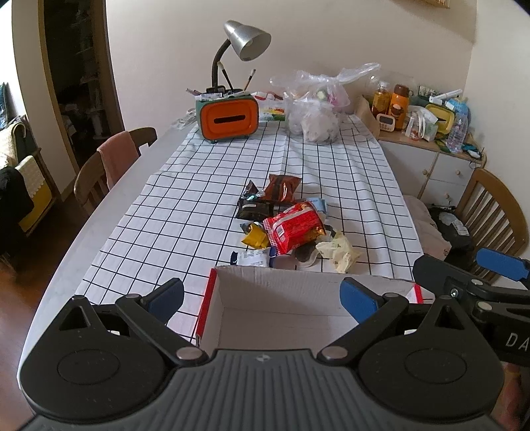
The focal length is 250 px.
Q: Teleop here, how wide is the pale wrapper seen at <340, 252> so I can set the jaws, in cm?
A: Around 5.9cm across.
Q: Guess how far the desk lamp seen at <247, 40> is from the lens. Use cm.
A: The camera is 65.4cm from the desk lamp seen at <247, 40>.
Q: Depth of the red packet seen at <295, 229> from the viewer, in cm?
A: The depth is 43.0cm.
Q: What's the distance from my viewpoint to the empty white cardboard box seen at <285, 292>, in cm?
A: Looks like 32.8cm.
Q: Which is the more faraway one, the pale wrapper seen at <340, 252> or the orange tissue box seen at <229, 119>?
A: Farther: the orange tissue box
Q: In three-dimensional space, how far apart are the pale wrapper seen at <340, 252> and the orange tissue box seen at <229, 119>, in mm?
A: 540mm or so.
